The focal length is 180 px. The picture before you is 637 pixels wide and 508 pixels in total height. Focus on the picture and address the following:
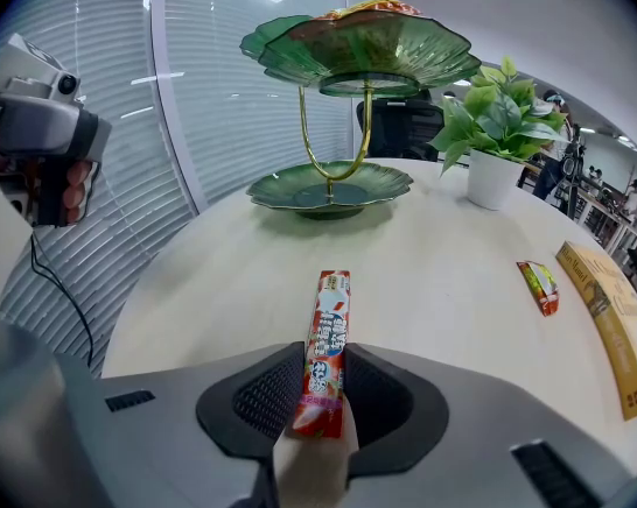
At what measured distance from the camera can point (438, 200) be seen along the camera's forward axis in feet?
0.916

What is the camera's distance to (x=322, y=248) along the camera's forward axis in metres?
0.198

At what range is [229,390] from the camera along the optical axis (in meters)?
0.051

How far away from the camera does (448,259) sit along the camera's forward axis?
0.163 metres

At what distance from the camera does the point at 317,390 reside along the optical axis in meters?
0.094

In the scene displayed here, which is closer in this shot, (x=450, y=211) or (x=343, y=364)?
(x=343, y=364)

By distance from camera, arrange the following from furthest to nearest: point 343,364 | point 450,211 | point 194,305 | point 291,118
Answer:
point 291,118 → point 450,211 → point 194,305 → point 343,364

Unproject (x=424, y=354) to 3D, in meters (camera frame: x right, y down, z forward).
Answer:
(0.070, 0.067, 0.096)

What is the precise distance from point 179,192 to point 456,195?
628 millimetres

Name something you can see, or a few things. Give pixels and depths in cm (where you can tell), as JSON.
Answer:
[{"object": "yellow book", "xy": [613, 323]}, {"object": "packet", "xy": [538, 286]}, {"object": "stick", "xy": [327, 348], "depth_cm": 10.8}, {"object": "stand", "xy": [351, 44]}]

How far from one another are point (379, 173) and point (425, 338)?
0.288m

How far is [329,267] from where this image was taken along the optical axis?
0.173m

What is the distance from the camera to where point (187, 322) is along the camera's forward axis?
0.441ft

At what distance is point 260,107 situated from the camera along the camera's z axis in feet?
1.519

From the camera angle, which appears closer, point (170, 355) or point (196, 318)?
point (170, 355)

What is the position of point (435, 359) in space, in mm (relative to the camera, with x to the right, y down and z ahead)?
(77, 70, 92)

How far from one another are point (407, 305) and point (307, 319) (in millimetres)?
80
